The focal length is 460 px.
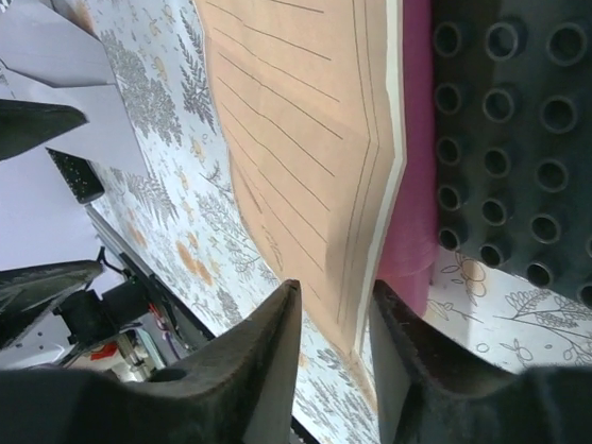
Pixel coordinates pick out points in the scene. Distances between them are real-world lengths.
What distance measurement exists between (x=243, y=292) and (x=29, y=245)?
2.382ft

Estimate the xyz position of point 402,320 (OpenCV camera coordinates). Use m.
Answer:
(0.024, 0.022, 0.101)

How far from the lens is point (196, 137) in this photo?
0.329m

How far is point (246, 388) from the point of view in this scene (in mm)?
65

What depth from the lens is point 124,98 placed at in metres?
0.423

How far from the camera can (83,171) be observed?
0.696 m

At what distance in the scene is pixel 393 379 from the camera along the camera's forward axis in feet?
0.248

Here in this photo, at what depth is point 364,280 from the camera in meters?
0.147

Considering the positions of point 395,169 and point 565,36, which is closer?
point 565,36

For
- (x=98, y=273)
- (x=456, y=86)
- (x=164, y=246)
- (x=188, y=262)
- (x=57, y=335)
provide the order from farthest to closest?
(x=57, y=335)
(x=164, y=246)
(x=188, y=262)
(x=98, y=273)
(x=456, y=86)

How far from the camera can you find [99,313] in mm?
719

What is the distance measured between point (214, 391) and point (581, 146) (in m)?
0.099

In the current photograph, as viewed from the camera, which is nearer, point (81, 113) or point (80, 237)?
point (81, 113)

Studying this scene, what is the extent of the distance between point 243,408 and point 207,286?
1.405 ft

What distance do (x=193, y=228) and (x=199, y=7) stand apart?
22.7 centimetres

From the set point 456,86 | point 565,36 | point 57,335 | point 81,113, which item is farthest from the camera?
point 57,335

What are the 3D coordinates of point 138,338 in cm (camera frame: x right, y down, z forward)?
(-44.1, 33.0, 133.2)

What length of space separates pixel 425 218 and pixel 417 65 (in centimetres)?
4.9

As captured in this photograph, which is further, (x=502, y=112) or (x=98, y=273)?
(x=98, y=273)

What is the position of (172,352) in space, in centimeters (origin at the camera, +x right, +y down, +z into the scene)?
(-22.7, 24.3, 87.1)

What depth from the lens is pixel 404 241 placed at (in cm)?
15.1

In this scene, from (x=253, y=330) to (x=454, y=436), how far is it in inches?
2.22

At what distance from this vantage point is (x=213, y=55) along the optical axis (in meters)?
0.240
